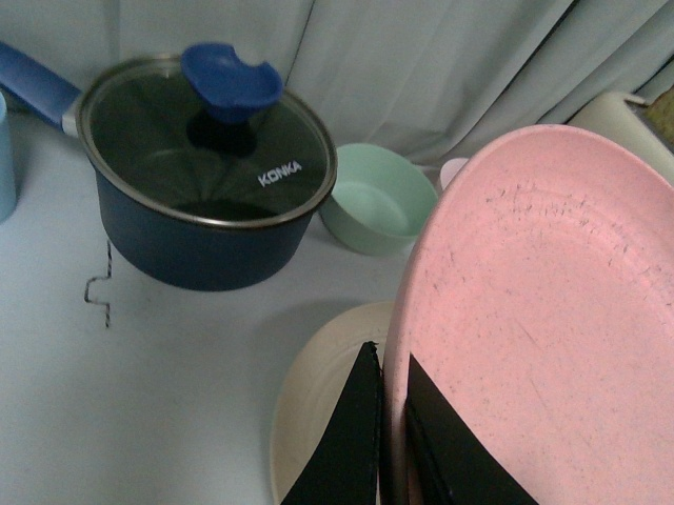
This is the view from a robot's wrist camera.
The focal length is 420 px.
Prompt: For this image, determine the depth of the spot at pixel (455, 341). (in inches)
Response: About 4.9 inches.

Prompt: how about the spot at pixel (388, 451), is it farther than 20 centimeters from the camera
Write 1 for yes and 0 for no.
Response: 0

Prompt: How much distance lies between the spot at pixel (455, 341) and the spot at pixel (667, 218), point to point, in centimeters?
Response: Roughly 12.9 centimeters in a straight line.

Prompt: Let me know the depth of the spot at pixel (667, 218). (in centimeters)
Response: 18.1 centimeters.

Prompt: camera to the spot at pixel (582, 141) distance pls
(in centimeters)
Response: The spot at pixel (582, 141) sits about 15.8 centimeters away.

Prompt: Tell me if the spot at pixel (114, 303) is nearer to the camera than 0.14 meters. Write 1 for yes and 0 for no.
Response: 0

